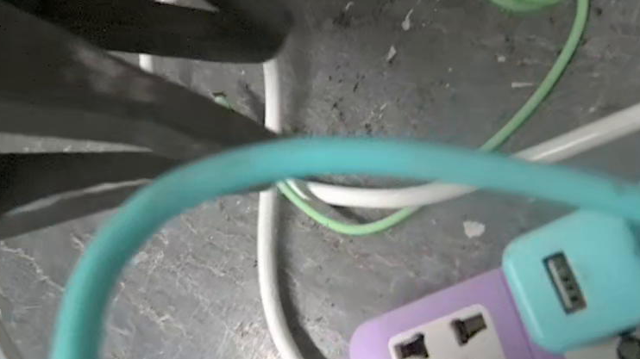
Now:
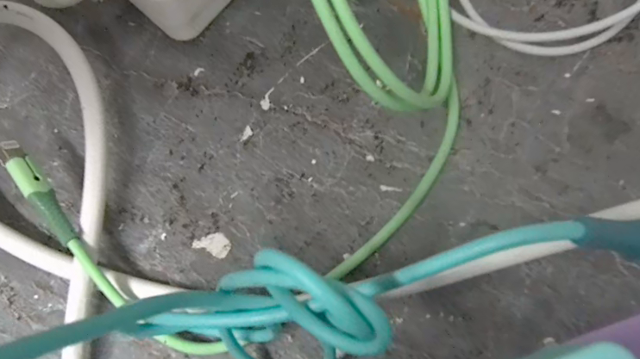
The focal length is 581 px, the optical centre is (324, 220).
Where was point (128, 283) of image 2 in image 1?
[305, 186]
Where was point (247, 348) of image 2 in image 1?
[398, 230]
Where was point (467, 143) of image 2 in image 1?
[597, 31]
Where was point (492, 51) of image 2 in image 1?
out of view
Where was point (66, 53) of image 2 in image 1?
hidden
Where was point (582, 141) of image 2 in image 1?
out of view
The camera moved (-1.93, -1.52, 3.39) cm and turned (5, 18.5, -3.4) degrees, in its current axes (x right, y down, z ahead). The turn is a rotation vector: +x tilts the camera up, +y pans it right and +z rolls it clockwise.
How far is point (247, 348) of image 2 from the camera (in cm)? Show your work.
Same point in image 1: (398, 230)
Lens distortion: small, but non-square pixels can throw off triangulation
Estimated depth ≈ 18.3 cm
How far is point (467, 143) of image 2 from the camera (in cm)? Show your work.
Same point in image 1: (597, 31)
Lens distortion: small, but non-square pixels can throw off triangulation
Estimated depth ≈ 19.4 cm
